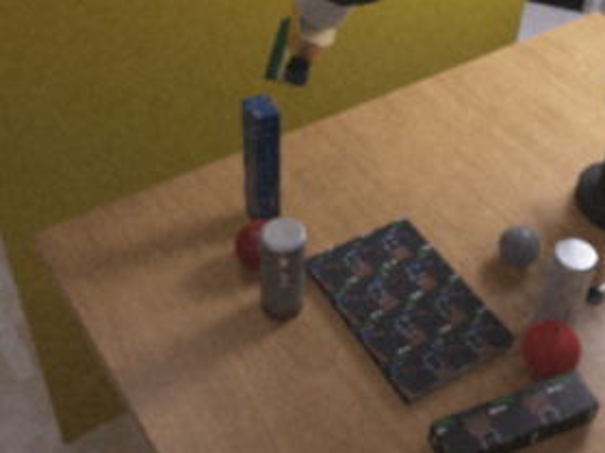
The distance from the camera to the can at 564,282 is 927 millimeters.
The estimated distance from the box at 510,423 to the book at 408,308 is 195 millimeters.
Measured from the camera, the box at 510,423 is 888 millimeters away.
By my estimate, the book at 408,308 is 1020 millimeters from the camera.
The z-distance from the camera to the spot at 380,254 is 1083 millimeters.
Out of the spot at 304,373 and the spot at 313,193, the one further from the camera is the spot at 313,193.
